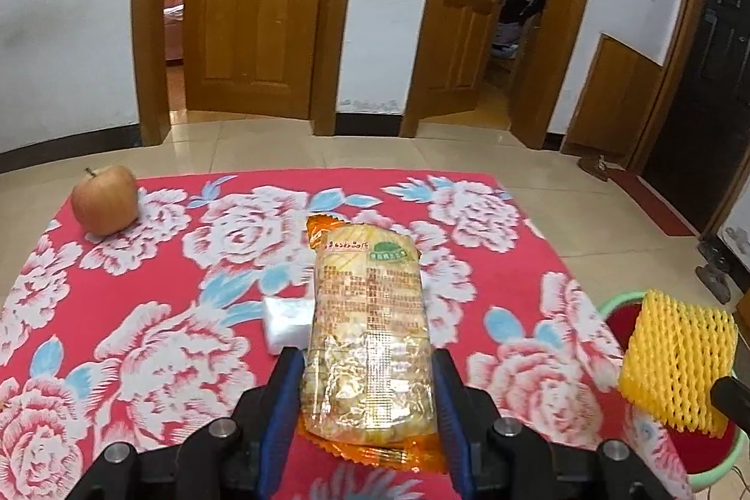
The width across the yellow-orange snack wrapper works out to 4.1 centimeters.
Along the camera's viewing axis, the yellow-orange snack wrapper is 12.0 centimeters out.
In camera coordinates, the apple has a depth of 26.4 centimeters.
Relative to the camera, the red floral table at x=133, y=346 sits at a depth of 21.6 centimeters.
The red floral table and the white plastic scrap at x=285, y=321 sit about 11.6 centimeters from each other.
